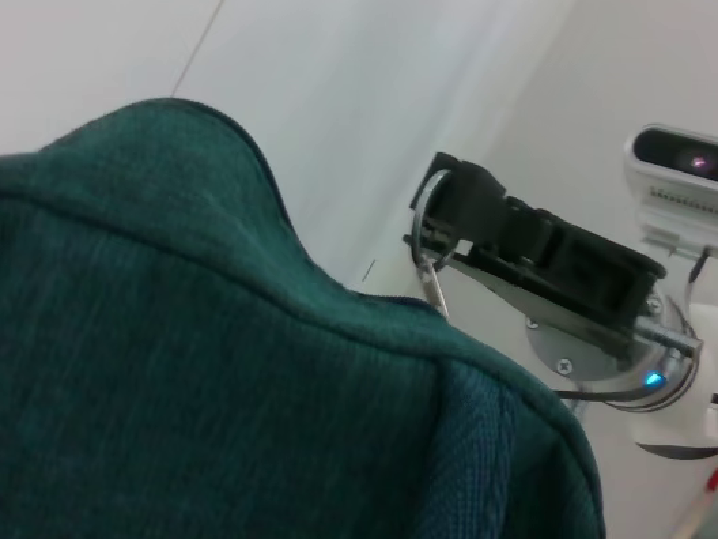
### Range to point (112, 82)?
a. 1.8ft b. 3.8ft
a

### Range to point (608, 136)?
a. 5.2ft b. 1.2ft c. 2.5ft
a

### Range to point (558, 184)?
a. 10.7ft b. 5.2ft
b

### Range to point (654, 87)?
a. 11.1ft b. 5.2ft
b

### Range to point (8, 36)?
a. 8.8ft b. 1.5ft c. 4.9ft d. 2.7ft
b

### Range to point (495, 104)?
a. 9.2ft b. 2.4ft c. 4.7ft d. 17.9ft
c

